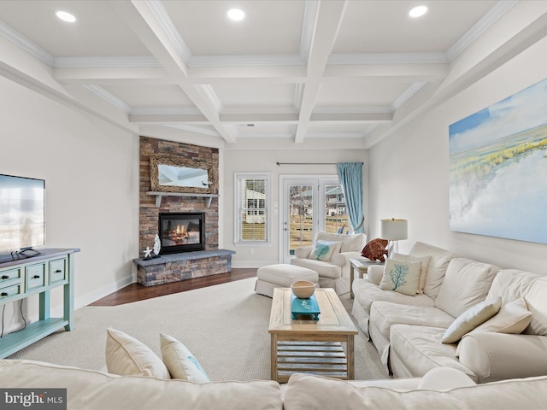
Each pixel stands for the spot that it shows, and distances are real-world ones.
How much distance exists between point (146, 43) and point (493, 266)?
3.38 m

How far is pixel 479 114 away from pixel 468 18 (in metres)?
0.83

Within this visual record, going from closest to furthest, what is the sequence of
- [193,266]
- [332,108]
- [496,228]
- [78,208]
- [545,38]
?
[545,38]
[496,228]
[78,208]
[332,108]
[193,266]

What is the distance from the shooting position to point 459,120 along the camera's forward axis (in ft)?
10.5

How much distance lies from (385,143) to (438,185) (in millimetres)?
2124

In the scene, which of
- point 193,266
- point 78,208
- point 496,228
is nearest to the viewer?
point 496,228

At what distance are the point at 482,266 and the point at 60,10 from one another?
13.0 feet

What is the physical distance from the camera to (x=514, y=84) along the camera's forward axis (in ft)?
8.21

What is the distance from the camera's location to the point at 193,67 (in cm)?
325

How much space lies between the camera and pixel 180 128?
5.88 metres

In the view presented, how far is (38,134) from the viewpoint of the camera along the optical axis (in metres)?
3.38

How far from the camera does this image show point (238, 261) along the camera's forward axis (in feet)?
22.3

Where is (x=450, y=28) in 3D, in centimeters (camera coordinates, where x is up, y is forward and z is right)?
(153, 268, 153)

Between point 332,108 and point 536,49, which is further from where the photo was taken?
point 332,108

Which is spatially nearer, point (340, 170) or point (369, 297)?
point (369, 297)

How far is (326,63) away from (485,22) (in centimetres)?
135

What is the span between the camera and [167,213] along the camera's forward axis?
232 inches

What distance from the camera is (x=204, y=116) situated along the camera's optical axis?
493cm

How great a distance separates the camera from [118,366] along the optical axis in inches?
42.4

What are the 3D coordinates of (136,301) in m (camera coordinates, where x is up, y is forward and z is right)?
(-1.34, 4.28, -1.89)

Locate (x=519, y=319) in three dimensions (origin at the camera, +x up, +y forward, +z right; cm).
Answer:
(-65, 176, 139)

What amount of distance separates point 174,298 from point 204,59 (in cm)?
317

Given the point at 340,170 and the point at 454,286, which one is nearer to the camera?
the point at 454,286
